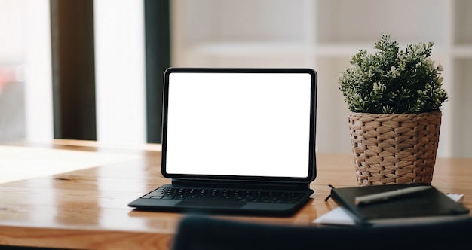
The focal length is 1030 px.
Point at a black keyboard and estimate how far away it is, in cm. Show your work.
Position in the image: (225, 195)
Endpoints: (144, 195), (302, 196)
Size in pixels = sqrt((302 - 144)^2 + (196 - 195)^2) = 158 px
Real size ≈ 25.3 cm
Distance from the camera = focal length * real size / size in pixels = 1030 * 25.3 / 158 = 164.9 cm
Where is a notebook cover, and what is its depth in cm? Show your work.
Position in the image: (397, 205)
Endpoints: (332, 199), (468, 209)
Size in pixels = sqrt((468 - 332)^2 + (209 - 199)^2) = 136 px
Real size ≈ 19.9 cm
Distance from the camera = focal length * real size / size in pixels = 1030 * 19.9 / 136 = 150.7 cm
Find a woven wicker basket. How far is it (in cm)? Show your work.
Position in the image: (394, 147)
Endpoints: (352, 150), (437, 143)
Size in pixels = sqrt((437 - 352)^2 + (150 - 143)^2) = 85 px
Real size ≈ 13.9 cm
Distance from the camera = focal length * real size / size in pixels = 1030 * 13.9 / 85 = 168.4 cm
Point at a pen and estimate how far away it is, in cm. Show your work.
Position in the image: (388, 195)
Endpoints: (354, 202), (432, 187)
Size in pixels = sqrt((432 - 354)^2 + (202 - 187)^2) = 79 px
Real size ≈ 11.7 cm
Distance from the camera = focal length * real size / size in pixels = 1030 * 11.7 / 79 = 152.5 cm
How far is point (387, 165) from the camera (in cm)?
167.7
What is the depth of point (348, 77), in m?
1.707
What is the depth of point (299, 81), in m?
1.713
